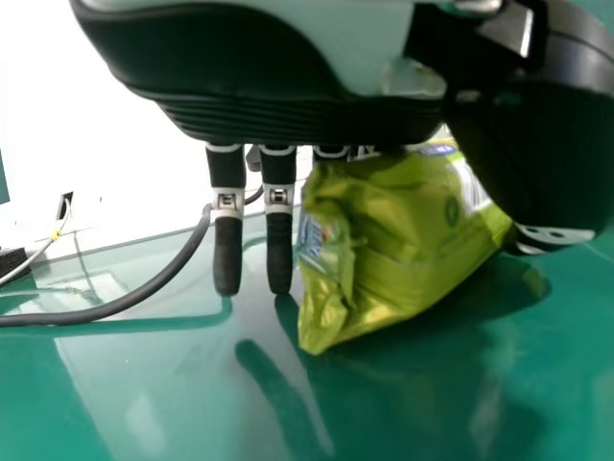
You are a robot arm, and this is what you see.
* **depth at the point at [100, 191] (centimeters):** 41
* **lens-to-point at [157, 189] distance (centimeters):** 41
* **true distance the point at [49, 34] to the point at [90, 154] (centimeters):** 20
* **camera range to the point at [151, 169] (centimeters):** 43
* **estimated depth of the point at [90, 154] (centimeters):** 44
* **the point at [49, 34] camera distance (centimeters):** 42
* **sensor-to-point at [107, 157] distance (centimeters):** 44
